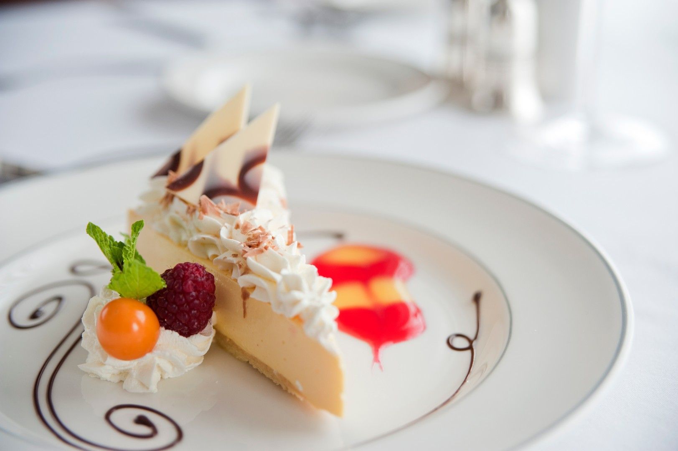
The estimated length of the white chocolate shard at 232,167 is 5 cm.
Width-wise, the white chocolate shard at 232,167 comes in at 2 cm.
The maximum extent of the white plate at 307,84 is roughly 16 cm.
